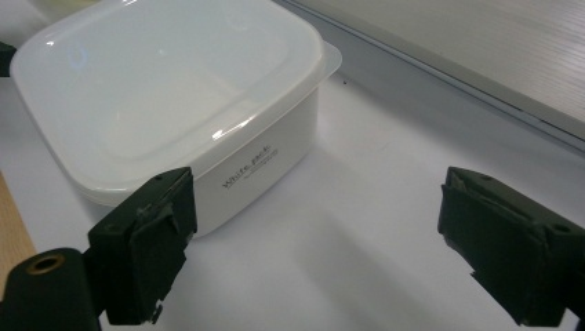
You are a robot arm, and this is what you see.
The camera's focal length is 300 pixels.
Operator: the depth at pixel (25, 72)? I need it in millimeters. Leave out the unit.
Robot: 129
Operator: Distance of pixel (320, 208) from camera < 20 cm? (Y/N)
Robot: Y
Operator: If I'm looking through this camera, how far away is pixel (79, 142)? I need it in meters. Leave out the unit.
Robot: 0.111
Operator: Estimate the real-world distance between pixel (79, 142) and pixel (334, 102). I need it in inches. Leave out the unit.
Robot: 5.5
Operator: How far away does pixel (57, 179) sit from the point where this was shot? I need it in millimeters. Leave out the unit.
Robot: 179
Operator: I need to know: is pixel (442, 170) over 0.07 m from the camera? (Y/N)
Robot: Y
